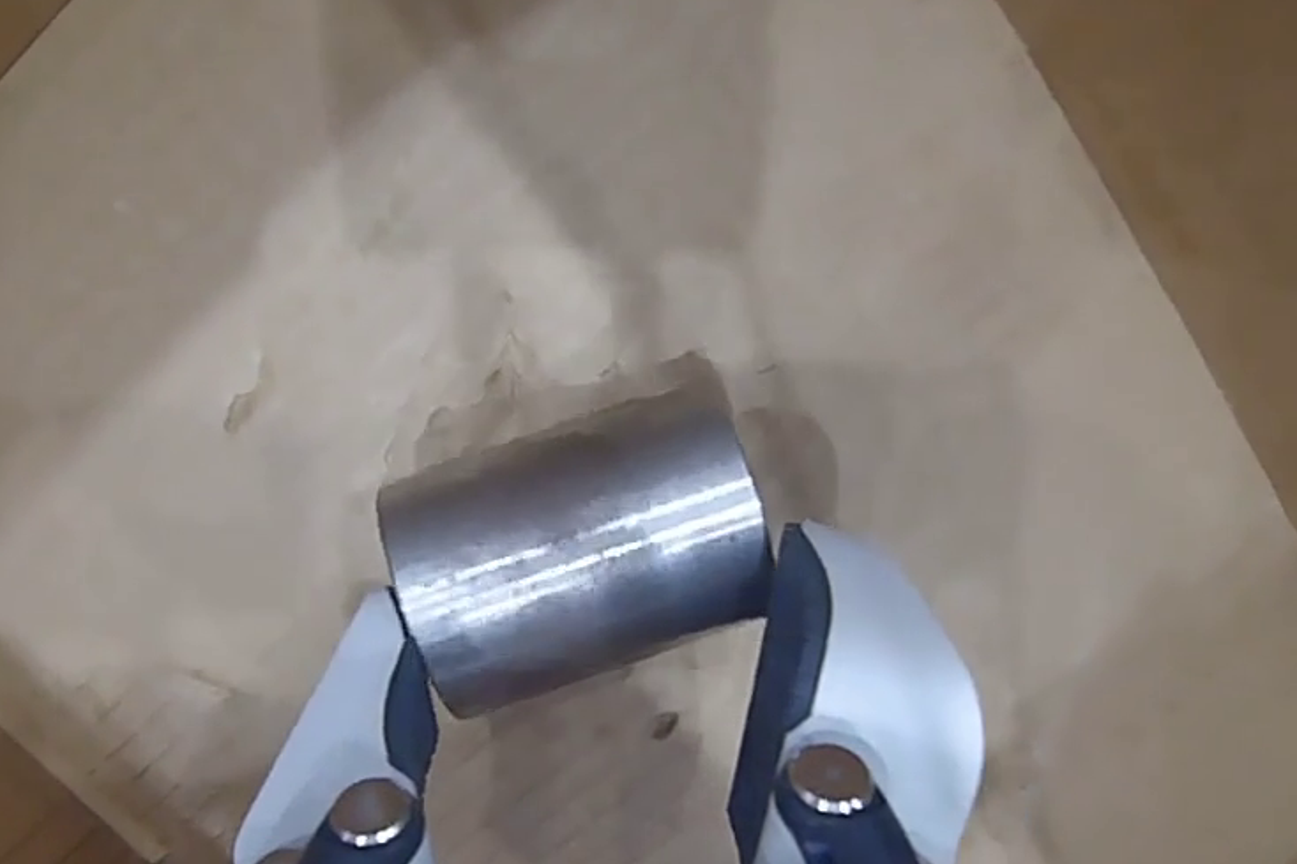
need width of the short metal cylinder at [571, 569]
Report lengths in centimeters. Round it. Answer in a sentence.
To fit around the short metal cylinder at [571, 569], the fingers should spread 3 cm.
